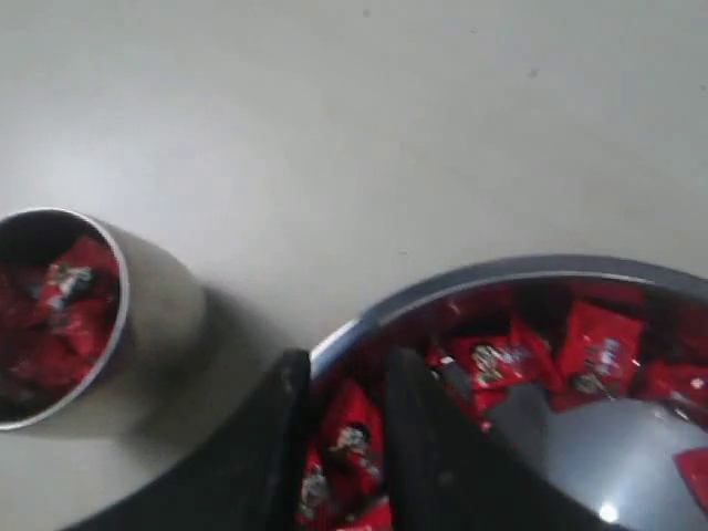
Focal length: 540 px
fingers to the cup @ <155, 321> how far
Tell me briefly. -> The cup @ <155, 321> is 86 millimeters away.
